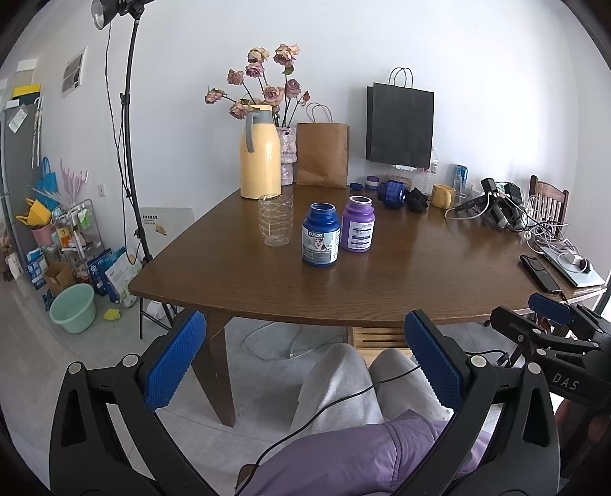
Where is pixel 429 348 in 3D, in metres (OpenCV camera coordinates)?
(0.051, 0.043, 0.078)

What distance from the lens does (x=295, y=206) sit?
2.240 feet

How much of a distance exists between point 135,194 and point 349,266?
859 millimetres

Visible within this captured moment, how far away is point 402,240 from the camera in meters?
0.501

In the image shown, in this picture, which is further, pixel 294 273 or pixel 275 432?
pixel 275 432

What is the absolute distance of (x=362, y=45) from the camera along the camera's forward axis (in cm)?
69.9

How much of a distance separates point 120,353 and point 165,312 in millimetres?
371

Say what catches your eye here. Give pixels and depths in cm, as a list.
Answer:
- cup (275, 220): 43.0 cm
- purple bottle (358, 228): 42.0 cm
- blue bottle (320, 239): 37.2 cm
- tall yellow jug (259, 157): 68.0 cm
- table (381, 275): 37.9 cm

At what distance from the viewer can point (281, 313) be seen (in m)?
0.297

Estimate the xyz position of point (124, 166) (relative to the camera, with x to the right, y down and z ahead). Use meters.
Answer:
(-1.051, -0.452, 1.033)

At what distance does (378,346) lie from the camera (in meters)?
0.914

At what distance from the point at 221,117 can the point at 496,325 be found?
1117 mm

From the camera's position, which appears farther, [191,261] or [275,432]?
[275,432]

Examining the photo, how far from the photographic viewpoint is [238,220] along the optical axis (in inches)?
22.71

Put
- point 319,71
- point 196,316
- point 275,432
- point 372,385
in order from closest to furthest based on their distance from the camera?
point 196,316 → point 372,385 → point 275,432 → point 319,71

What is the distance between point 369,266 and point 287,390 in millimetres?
750

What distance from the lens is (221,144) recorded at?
0.955 m

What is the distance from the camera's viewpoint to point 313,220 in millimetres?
371
